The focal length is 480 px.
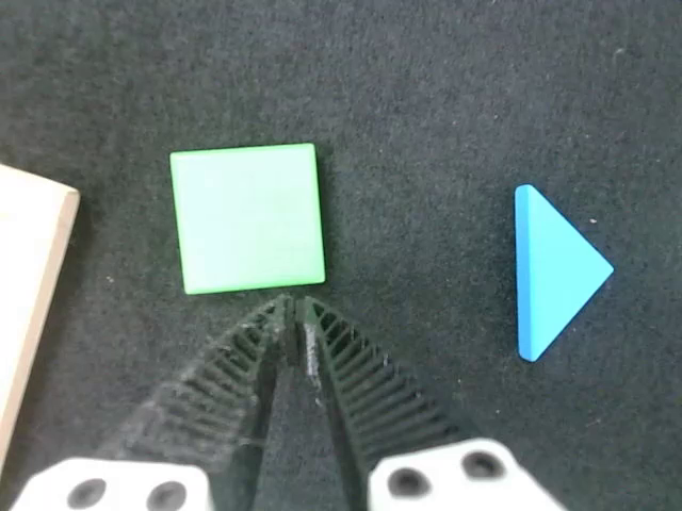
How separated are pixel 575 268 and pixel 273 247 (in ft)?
0.27

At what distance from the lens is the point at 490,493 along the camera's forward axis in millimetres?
71

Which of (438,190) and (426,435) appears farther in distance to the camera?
(438,190)

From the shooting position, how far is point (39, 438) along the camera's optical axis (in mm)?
133

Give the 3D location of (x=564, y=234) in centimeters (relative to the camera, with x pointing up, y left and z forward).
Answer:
(0.4, -6.1, 13.0)

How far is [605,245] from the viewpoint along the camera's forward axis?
140 mm

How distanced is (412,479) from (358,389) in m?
0.02

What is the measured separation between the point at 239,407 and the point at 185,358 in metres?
0.05

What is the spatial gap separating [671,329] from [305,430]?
0.11m

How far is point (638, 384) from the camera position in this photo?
14.5 cm

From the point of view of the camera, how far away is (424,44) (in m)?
0.13

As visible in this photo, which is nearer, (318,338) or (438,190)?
(318,338)

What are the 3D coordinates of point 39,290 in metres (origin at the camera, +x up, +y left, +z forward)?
(-0.011, 0.076, 0.125)

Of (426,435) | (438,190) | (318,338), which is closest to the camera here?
(426,435)

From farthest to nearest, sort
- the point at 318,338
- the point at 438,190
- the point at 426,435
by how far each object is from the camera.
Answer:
the point at 438,190, the point at 318,338, the point at 426,435

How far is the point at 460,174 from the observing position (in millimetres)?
135

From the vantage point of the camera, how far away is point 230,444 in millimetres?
81

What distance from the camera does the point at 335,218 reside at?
13.3cm

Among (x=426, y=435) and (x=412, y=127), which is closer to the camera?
(x=426, y=435)

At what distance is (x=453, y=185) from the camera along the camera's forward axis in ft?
0.44

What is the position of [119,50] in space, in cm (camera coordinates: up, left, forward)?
(5.0, 5.5, 12.4)

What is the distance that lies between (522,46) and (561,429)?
0.11 metres

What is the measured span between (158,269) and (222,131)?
0.04 meters
